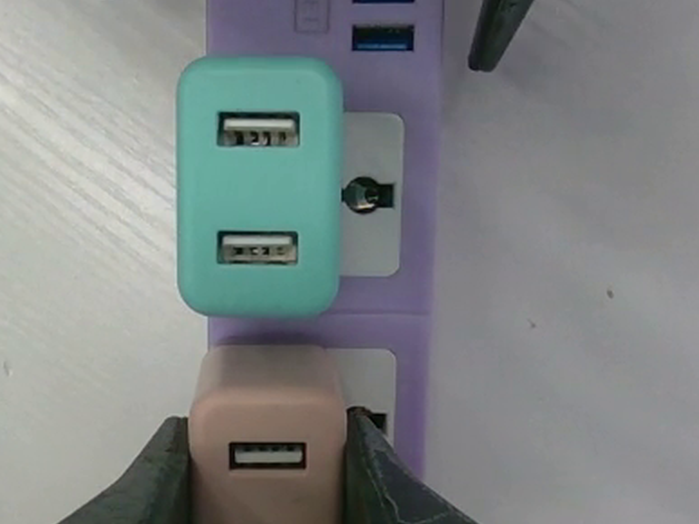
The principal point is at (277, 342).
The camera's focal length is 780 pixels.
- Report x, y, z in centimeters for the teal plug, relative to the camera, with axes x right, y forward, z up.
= -0.3, 11.8, 3.6
